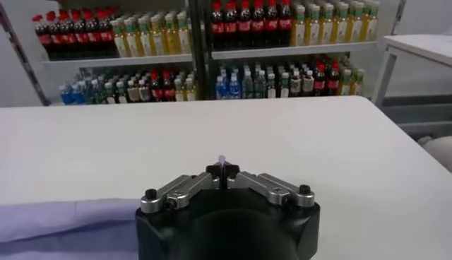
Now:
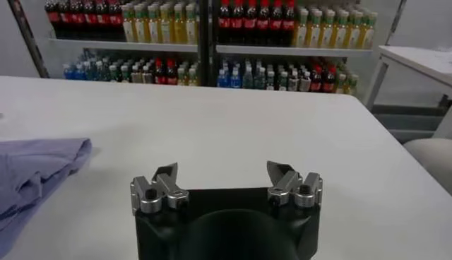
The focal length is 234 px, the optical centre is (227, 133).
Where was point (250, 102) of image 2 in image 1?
[246, 114]
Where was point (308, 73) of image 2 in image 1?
[310, 72]
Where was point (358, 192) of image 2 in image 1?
[384, 226]
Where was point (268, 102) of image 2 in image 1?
[269, 110]
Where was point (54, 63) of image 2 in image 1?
[51, 86]
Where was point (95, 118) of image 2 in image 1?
[72, 150]
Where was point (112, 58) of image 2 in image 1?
[108, 75]
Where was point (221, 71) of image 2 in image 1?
[219, 78]
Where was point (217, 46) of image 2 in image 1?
[213, 53]
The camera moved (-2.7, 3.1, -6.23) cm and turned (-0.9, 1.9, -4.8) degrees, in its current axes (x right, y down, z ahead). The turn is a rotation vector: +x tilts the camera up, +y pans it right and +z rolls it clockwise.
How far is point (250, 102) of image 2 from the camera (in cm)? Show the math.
In image 1: (246, 114)
Lens distortion: small
Without the rotation = (246, 114) rotated by (0.9, -1.9, 4.8) degrees = (240, 112)
Shift in x = 240 - 250 = -10 px
Pixels from centre = 240 - 227 = 13 px
Depth = (focal length * move right - pixels from centre * move ahead) / shift = (234 * (-2.7) - 13 * (-6.23)) / (-10) = (-631.8 - (-80.99)) / (-10) = -550.81 / (-10) = 55.1 cm
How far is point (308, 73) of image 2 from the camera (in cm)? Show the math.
In image 1: (310, 72)
Lens distortion: small
Without the rotation = (310, 72) rotated by (0.9, -1.9, 4.8) degrees = (307, 76)
Shift in y = 76 - 73 = 3 px, too small to triangulate
Depth by eye ~ 140.8 cm
